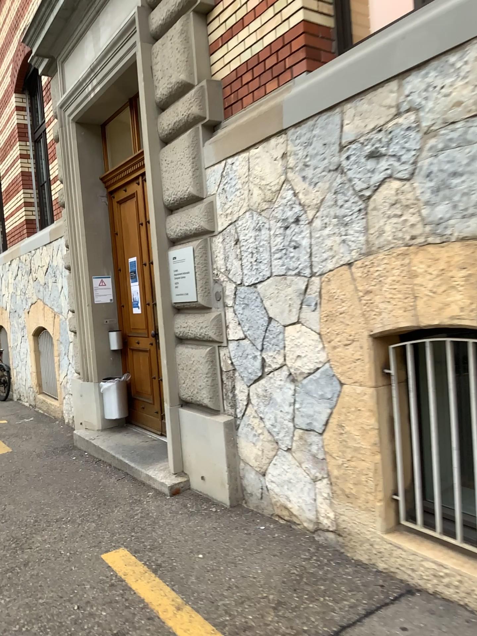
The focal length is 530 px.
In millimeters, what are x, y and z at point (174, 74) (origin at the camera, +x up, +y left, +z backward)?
(1716, 461, -3838)

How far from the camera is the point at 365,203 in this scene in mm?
2553

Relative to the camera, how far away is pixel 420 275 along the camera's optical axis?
2334mm

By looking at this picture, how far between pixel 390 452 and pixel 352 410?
0.29 metres

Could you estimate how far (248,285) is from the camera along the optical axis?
11.2 feet

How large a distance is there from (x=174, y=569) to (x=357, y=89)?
8.71 feet

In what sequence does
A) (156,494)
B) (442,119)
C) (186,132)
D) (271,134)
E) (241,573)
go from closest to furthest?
(442,119), (241,573), (271,134), (186,132), (156,494)

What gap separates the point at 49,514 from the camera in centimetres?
393

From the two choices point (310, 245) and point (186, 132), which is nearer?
point (310, 245)

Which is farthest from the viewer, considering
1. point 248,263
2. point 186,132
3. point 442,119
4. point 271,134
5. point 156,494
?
point 156,494

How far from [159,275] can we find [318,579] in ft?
7.72

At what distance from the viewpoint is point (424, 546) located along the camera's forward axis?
8.10 ft

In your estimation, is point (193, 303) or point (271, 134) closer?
point (271, 134)

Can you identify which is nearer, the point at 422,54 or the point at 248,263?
the point at 422,54

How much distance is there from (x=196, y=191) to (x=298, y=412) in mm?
1748

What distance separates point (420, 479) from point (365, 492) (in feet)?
0.98

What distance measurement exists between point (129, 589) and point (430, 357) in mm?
2085

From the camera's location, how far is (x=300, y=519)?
124 inches

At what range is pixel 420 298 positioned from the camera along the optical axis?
7.68ft

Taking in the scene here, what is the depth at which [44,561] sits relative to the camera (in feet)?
10.4

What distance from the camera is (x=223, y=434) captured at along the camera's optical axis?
12.2ft

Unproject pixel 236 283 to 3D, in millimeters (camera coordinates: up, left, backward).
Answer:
(186, 9, -3535)

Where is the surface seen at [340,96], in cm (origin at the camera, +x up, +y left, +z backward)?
(106, -51, -263)
